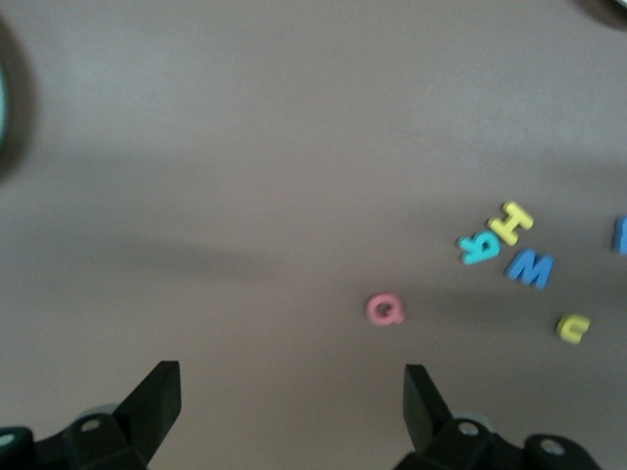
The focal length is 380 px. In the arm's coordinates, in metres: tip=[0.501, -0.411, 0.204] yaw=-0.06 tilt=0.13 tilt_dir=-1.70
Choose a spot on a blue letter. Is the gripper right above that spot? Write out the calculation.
Blue letter: pixel (530, 268)
Where the gripper would land: (308, 254)
Gap right in the image ≈ 0.216 m
Gap up in the image ≈ -0.015 m
Image right, in the arm's axes = (cos(yaw), sin(yaw)) = (cos(-0.06), sin(-0.06)) = (0.998, -0.060)
Image up, in the arm's axes = (-sin(yaw), cos(yaw)) = (0.060, 0.998)
Move = gap right × image right + gap up × image up = 0.216 × (0.998, -0.060) + (-0.015) × (0.060, 0.998) = (0.215, -0.028) m
Goal = tip + move = (0.501, -0.411) + (0.215, -0.028) = (0.716, -0.439) m
Length of the move = √(0.215² + (-0.028)²) = 0.217 m
Lined up (within 0.02 m)? 0.217 ≥ 0.02, so no
